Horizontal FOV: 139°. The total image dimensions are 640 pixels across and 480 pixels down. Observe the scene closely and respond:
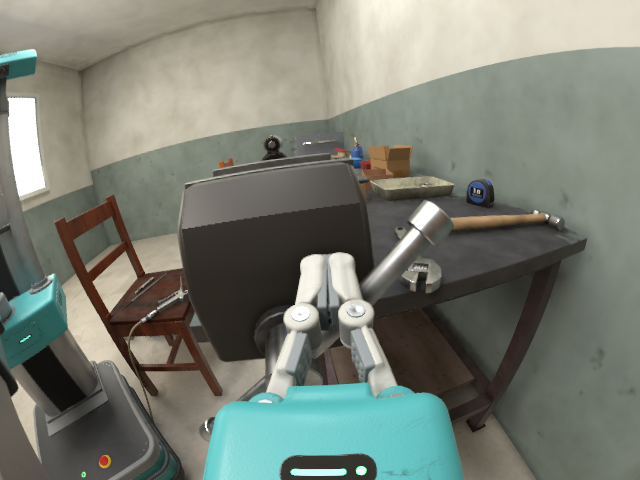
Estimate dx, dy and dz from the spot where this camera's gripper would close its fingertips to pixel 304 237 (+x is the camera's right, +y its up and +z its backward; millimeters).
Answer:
(-12, 20, -27)

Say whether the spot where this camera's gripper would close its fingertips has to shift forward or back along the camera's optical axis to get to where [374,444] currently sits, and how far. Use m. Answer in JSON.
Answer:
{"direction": "back", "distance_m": 0.077}

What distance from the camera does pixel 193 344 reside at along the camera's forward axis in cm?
81.6

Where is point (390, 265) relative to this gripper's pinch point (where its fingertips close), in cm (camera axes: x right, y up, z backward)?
(2.8, 0.7, 0.4)

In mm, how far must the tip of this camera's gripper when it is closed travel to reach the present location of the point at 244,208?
65

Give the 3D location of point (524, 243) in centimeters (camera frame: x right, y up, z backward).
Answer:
(35.9, -0.6, -36.6)

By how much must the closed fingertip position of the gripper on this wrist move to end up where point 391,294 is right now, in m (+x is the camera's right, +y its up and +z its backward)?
(0.080, -0.045, -0.178)

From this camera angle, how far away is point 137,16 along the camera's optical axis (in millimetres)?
1570

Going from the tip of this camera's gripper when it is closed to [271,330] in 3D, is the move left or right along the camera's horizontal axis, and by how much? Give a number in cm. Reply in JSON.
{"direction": "left", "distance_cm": 3.2}

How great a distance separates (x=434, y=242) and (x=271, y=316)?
96 millimetres

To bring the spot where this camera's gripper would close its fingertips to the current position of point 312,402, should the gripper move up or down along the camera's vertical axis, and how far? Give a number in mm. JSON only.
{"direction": "down", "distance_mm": 20}

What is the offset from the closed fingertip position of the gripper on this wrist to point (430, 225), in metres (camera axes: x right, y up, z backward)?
(0.043, 0.025, 0.013)

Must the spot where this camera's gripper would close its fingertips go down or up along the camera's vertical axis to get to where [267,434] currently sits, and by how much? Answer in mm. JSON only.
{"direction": "down", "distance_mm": 23}

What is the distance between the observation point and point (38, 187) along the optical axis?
5.383 ft

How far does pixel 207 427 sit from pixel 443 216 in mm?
204

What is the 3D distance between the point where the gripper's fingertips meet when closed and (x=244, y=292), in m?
0.054

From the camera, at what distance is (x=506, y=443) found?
1.826 feet

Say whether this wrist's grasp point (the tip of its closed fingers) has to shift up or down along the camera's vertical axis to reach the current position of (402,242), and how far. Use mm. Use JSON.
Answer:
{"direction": "up", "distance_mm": 17}

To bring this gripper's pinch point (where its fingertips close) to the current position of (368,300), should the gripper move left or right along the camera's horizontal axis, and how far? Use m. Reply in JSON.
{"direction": "right", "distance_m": 0.018}
